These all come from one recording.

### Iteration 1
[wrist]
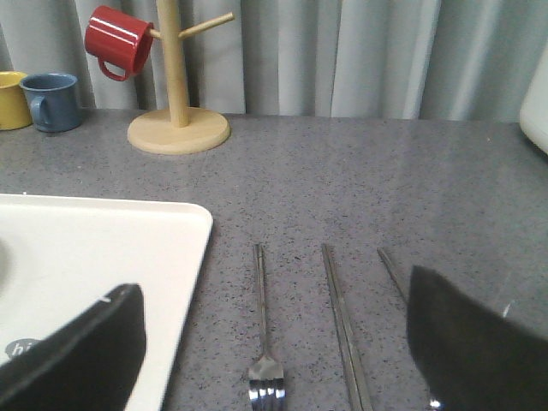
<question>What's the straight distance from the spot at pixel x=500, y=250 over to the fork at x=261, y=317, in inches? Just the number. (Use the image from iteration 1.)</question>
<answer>10.0</answer>
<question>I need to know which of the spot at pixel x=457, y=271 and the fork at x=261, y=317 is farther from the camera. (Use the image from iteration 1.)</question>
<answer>spot at pixel x=457, y=271</answer>

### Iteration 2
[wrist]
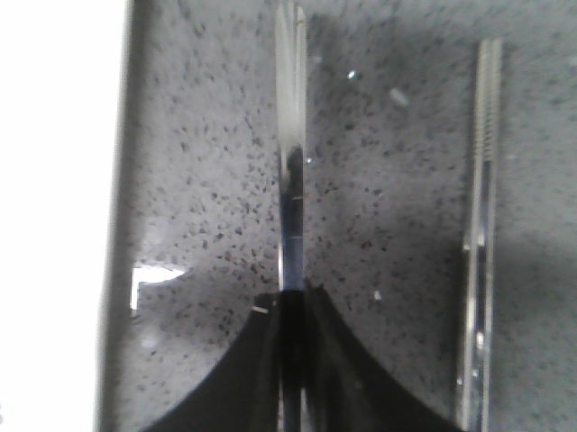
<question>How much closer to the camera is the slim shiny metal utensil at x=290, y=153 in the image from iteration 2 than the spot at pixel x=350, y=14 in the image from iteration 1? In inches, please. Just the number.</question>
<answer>19.2</answer>

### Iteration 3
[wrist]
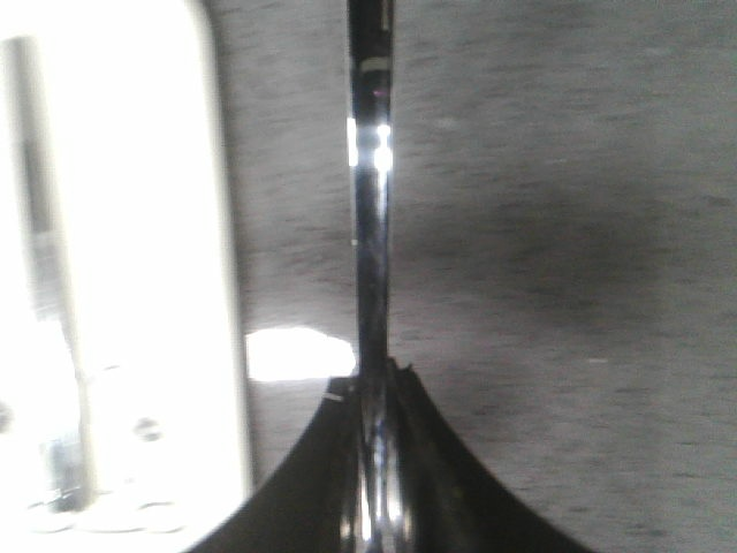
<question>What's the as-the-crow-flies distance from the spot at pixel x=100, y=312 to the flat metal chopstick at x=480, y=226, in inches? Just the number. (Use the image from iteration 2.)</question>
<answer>5.2</answer>
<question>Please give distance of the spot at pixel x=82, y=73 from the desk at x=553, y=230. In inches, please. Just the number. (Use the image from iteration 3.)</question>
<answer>7.6</answer>
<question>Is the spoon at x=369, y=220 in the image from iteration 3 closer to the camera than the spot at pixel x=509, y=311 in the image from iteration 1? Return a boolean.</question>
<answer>True</answer>
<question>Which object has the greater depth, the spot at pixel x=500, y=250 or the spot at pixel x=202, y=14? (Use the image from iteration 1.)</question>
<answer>spot at pixel x=202, y=14</answer>
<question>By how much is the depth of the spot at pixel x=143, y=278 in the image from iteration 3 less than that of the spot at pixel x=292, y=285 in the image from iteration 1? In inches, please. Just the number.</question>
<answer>5.9</answer>
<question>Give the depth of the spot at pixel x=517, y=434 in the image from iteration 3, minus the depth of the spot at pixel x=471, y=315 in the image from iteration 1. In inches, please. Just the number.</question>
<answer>5.5</answer>
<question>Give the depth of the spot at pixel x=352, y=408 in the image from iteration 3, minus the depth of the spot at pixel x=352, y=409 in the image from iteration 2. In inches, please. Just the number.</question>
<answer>1.2</answer>
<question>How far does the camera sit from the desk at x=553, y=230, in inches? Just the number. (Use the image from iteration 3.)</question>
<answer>8.8</answer>
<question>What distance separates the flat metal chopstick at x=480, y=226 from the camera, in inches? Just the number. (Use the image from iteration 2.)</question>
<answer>6.1</answer>
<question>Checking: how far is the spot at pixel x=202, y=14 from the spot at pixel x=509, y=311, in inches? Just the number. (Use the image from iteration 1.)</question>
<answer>21.1</answer>
